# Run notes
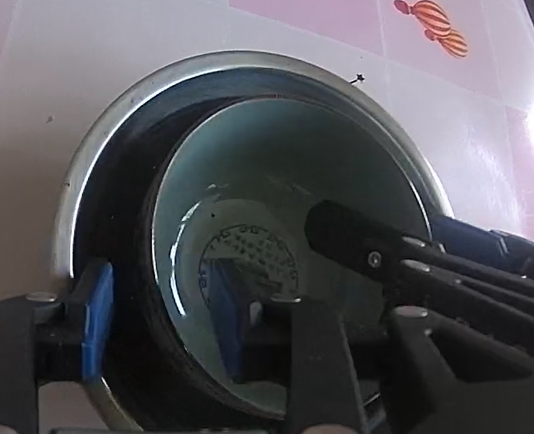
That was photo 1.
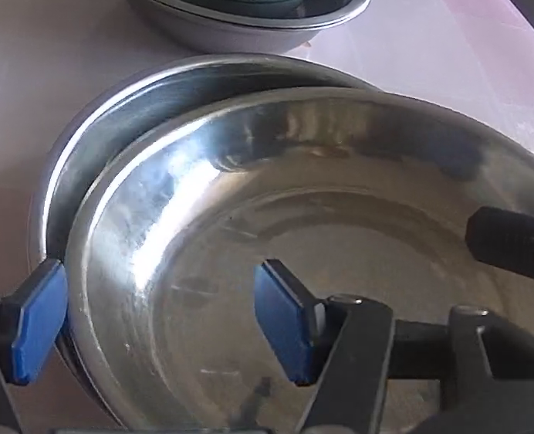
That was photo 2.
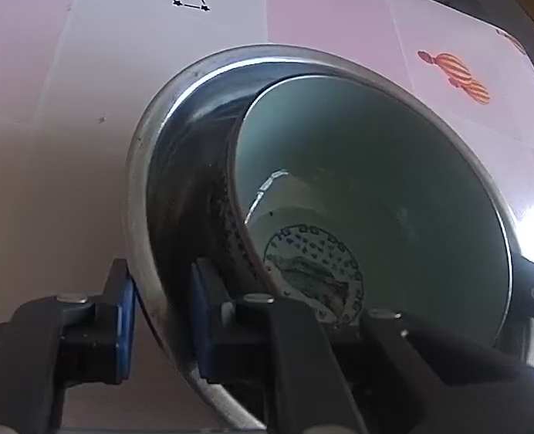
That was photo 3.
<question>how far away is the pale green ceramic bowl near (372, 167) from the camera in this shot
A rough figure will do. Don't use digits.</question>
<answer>nine inches</answer>
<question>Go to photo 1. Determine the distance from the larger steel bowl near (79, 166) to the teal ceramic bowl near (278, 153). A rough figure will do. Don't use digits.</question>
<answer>three inches</answer>
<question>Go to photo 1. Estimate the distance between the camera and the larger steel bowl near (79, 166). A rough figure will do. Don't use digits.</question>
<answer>seven inches</answer>
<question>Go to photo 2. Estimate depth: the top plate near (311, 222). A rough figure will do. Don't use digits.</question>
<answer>nine inches</answer>
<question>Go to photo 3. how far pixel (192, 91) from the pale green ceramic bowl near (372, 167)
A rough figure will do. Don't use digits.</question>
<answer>three inches</answer>
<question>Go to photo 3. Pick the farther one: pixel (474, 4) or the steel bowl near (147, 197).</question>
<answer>pixel (474, 4)</answer>
